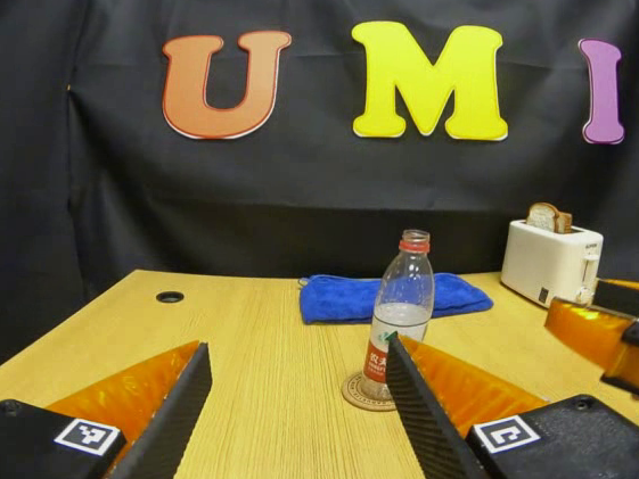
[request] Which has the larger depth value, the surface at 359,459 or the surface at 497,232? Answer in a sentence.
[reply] Of the surface at 359,459 and the surface at 497,232, the more distant from the viewpoint is the surface at 497,232.
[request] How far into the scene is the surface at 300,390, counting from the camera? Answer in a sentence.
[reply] The camera's distance to the surface at 300,390 comes out to 38.8 centimetres.
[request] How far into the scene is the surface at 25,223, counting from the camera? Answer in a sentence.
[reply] The depth of the surface at 25,223 is 59.4 centimetres.
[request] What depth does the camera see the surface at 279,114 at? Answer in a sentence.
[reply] The camera sees the surface at 279,114 at a depth of 70.4 centimetres.
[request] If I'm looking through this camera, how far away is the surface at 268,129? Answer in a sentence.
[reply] In camera coordinates, the surface at 268,129 has a depth of 70.8 centimetres.
